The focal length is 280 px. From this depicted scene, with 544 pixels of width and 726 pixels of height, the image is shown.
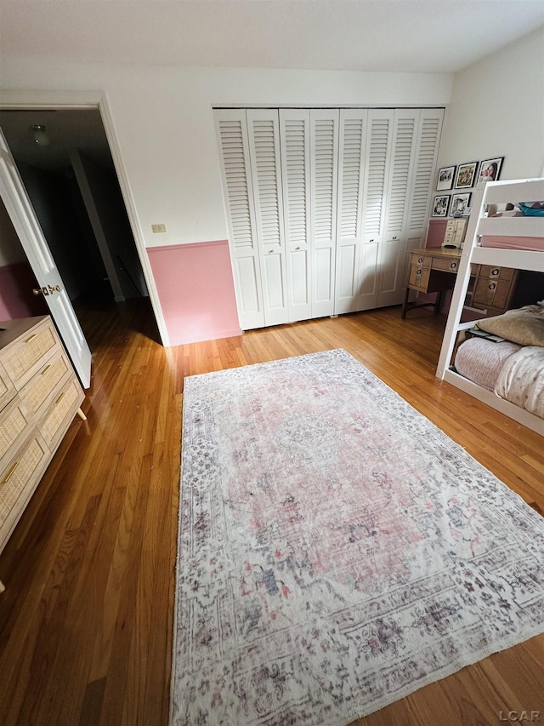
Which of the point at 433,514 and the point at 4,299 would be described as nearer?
the point at 433,514

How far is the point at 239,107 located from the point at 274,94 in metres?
0.33

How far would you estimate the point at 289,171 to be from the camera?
110 inches

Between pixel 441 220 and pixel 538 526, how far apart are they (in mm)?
3193

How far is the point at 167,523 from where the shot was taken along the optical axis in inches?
51.3

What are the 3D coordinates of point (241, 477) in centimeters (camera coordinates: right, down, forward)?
(-16, 61, 150)

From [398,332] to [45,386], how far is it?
10.1 ft

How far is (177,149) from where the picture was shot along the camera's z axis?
8.04 feet

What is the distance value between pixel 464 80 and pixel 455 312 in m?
2.53

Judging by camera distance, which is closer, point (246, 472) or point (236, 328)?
point (246, 472)

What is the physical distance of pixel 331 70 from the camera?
254 cm

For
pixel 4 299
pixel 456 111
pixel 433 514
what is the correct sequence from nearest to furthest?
1. pixel 433 514
2. pixel 4 299
3. pixel 456 111

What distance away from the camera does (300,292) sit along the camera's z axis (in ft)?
11.0

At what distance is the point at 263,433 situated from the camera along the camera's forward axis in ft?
5.83

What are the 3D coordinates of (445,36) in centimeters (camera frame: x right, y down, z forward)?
(132, -247, 212)

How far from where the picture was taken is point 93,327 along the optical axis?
12.4ft

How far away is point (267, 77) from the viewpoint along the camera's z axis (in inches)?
95.7

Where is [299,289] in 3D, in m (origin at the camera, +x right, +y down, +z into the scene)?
(0.33, -0.87, 3.32)

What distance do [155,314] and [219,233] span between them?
1062 millimetres

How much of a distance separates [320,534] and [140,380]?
194 centimetres

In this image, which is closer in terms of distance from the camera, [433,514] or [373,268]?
[433,514]

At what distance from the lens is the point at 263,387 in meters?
2.23

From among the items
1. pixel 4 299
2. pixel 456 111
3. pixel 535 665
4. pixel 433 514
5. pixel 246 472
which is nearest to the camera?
pixel 535 665
